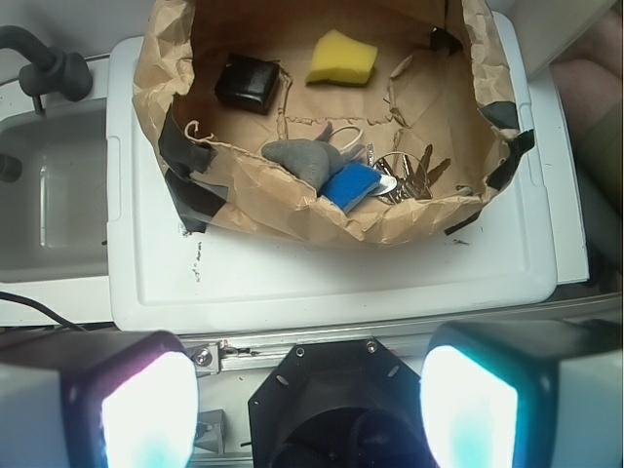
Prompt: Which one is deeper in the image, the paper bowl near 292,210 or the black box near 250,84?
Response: The black box

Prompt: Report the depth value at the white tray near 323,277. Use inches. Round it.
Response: About 11 inches

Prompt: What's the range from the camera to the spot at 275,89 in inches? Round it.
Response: About 12 inches

